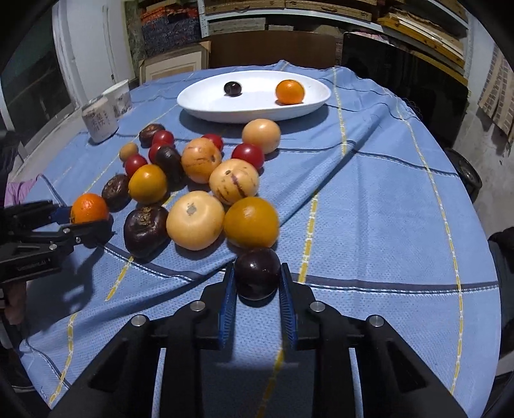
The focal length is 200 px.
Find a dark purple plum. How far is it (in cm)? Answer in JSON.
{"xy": [257, 273], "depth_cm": 10.6}
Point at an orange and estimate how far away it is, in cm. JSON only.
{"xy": [89, 208], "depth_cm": 13.2}
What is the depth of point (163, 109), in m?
0.328
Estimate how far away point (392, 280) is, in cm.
12.2
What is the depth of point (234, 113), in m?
0.209
